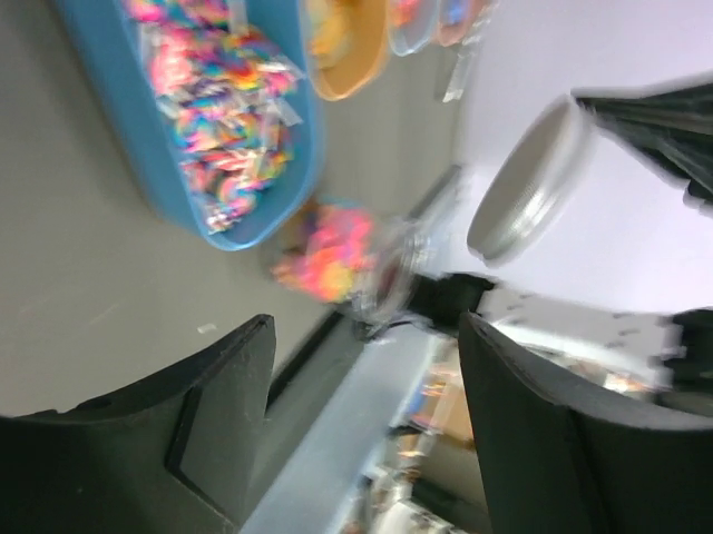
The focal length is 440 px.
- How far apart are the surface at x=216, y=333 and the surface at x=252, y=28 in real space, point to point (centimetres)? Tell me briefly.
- As the crow flies, the surface at x=216, y=333 to the surface at x=252, y=28 is 20.5 centimetres.
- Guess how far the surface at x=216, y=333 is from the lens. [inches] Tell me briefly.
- The depth of the surface at x=216, y=333 is 12.7 inches.
